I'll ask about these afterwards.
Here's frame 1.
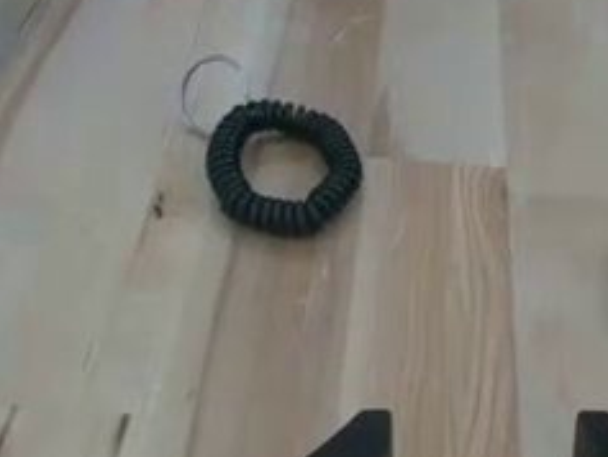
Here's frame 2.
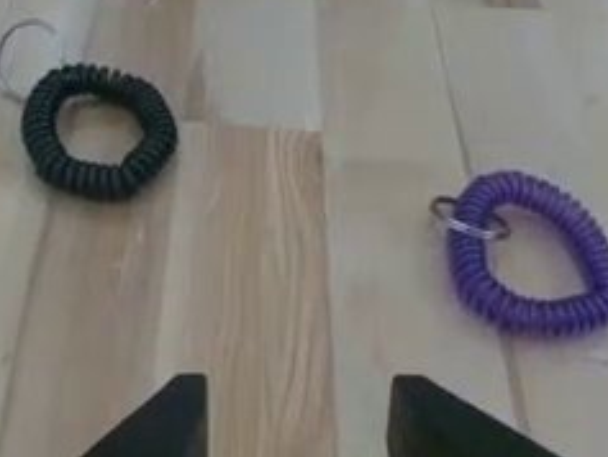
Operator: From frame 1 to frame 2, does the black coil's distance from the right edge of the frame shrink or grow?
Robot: Grow.
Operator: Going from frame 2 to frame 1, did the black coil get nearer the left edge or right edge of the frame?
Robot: Right edge.
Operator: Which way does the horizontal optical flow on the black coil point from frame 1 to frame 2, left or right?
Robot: Left.
